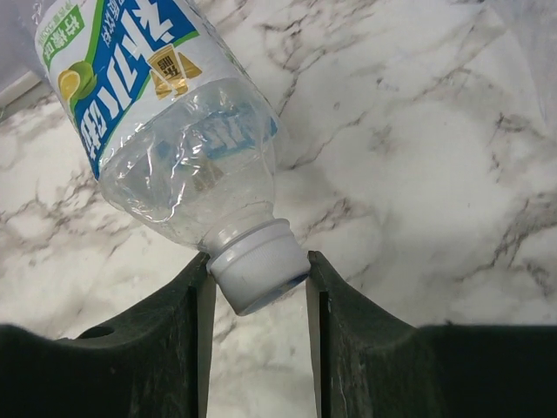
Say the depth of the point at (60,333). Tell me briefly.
About 27.3 centimeters.
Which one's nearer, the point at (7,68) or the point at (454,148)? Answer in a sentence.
The point at (454,148) is nearer.
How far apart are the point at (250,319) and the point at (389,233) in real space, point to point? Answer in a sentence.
I get 9.3 centimeters.
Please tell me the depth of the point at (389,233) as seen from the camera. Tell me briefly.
Maybe 19.6 centimeters.
